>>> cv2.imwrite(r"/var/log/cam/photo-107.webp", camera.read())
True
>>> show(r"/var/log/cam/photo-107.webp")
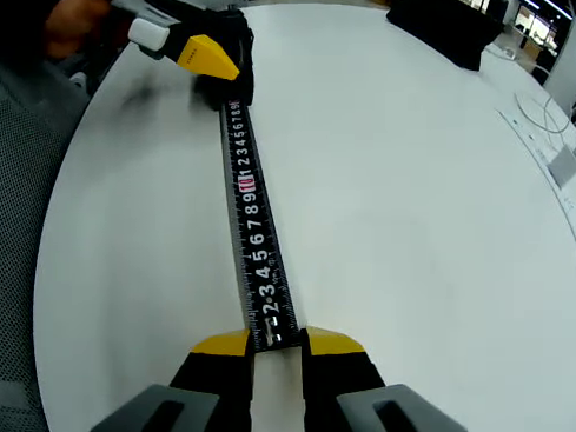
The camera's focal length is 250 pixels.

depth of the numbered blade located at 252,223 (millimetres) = 143
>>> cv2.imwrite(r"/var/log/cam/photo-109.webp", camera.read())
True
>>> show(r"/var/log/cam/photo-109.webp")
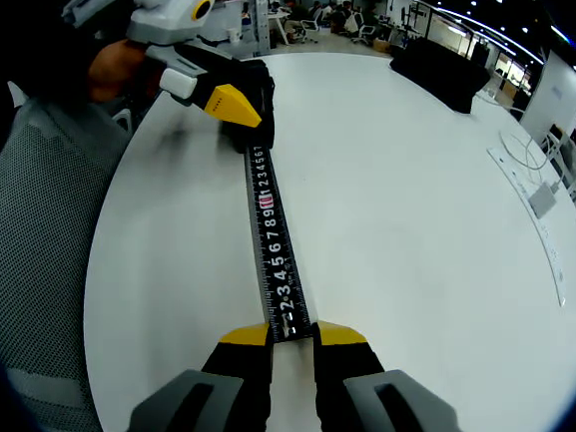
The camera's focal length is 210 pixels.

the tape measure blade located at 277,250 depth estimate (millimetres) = 135
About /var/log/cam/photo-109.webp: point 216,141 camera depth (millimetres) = 227
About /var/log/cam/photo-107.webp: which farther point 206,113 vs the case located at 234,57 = point 206,113
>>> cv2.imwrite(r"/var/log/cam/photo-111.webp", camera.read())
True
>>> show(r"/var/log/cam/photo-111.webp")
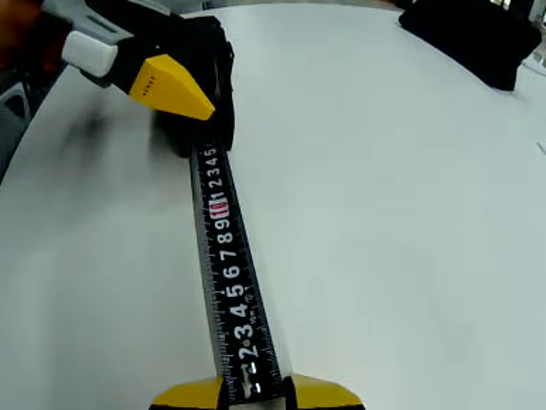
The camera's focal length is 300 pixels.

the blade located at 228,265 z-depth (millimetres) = 136
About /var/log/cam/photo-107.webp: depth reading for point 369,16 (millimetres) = 397
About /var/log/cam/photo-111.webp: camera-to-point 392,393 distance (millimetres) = 113
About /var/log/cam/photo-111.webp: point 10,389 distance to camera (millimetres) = 96
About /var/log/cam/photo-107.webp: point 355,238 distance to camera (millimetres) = 154
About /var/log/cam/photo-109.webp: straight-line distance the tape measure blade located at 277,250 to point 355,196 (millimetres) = 86
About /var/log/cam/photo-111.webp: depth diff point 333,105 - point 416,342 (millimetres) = 119
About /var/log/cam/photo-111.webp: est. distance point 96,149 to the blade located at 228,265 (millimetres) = 165
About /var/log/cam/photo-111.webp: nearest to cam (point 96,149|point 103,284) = point 103,284
